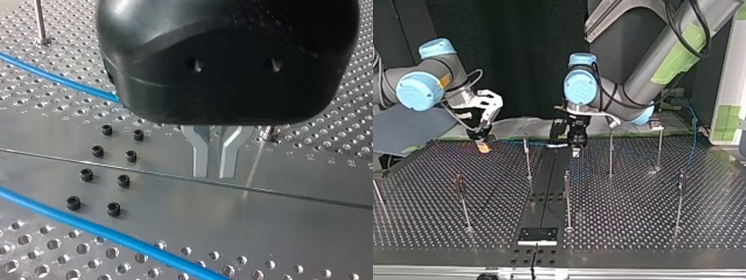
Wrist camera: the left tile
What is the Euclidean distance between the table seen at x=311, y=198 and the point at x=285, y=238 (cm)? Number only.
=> 5.2
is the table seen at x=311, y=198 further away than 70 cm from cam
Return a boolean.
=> false
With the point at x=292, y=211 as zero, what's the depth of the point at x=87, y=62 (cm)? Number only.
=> 13.6
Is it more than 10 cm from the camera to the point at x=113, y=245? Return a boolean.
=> true
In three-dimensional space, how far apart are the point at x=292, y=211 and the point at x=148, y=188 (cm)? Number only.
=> 11.9
